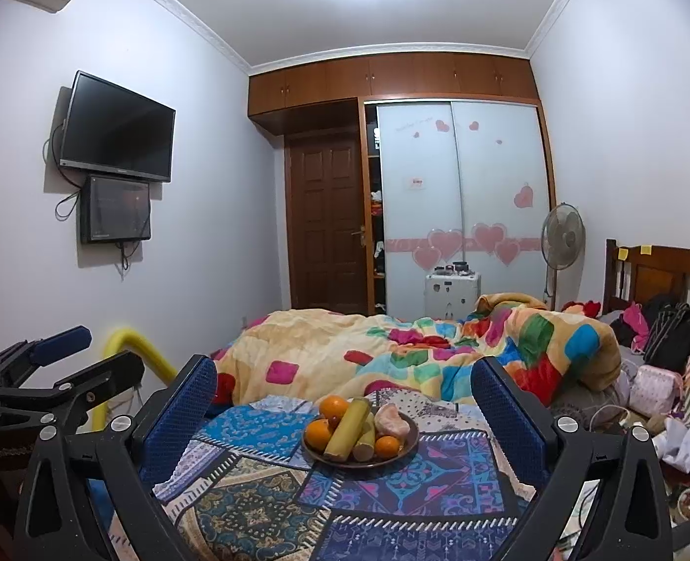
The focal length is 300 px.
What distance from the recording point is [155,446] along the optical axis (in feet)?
0.22

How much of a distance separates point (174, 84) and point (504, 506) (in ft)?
7.35

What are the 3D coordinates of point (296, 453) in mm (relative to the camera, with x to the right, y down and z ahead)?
(-79, 285, 439)

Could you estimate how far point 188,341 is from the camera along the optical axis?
65.66 inches

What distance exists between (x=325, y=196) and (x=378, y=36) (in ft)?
5.31

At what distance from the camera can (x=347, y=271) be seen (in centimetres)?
295.3

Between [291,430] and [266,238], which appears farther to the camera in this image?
[266,238]

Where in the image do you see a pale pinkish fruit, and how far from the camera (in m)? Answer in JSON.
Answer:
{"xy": [393, 419], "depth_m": 0.460}

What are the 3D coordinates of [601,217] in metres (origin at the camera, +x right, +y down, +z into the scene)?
(1.553, -0.369, 1.329)

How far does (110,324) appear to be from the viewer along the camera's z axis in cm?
108.9

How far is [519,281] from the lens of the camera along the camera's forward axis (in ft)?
6.80

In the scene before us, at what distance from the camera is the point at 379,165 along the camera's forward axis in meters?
2.25

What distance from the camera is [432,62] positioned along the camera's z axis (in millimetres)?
1954

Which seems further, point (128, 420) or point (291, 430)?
point (291, 430)

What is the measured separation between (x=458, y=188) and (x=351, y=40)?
1.50 metres

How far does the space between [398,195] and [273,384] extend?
182.5 centimetres

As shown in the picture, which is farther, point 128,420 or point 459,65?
point 459,65

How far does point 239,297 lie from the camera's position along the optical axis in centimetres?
233.2
